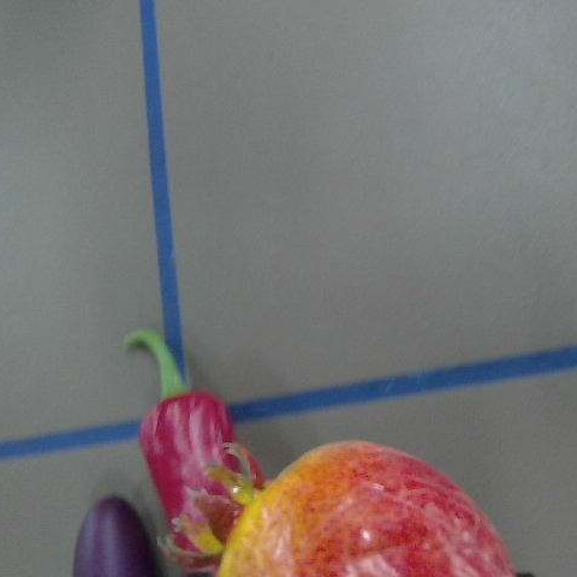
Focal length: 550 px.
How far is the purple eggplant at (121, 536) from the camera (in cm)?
25.1
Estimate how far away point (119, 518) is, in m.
0.259
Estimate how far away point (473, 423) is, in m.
0.255
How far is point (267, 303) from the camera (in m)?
0.290
